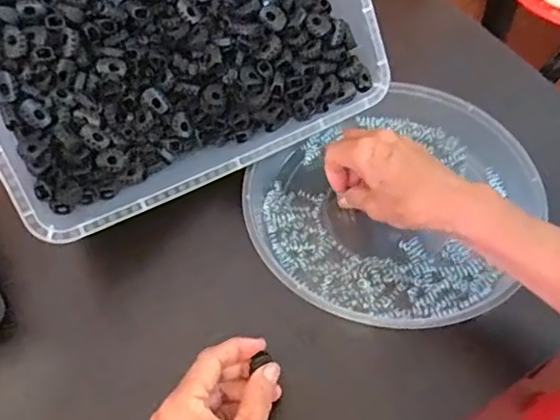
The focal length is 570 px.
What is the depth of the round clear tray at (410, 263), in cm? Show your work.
Endpoints: (242, 206), (547, 206)
True size: about 24.9 cm
Apparent size = 547 - 242 = 305 px
Depth = focal length * true size / apparent size = 570 * 24.9 / 305 = 46.5 cm
